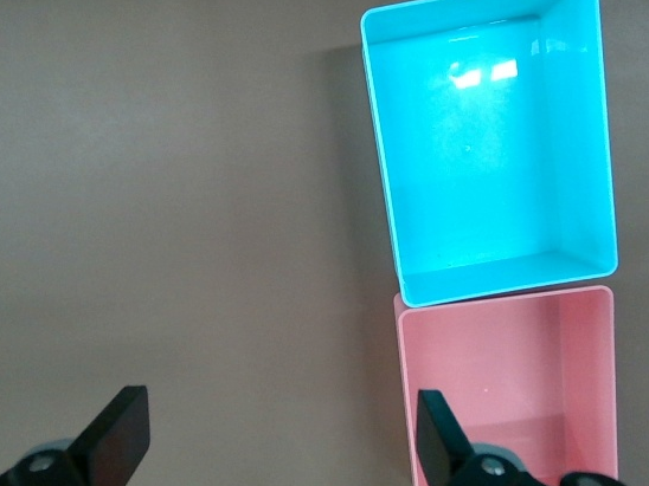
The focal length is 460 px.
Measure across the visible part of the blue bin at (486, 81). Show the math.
Physical size ≈ 25.2 cm
Edge pixels: (380, 157), (607, 122)
Apparent size = √((607 − 380)² + (157 − 122)²) = 230 px
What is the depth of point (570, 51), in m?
0.52
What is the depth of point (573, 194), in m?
0.56
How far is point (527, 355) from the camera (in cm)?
61.1
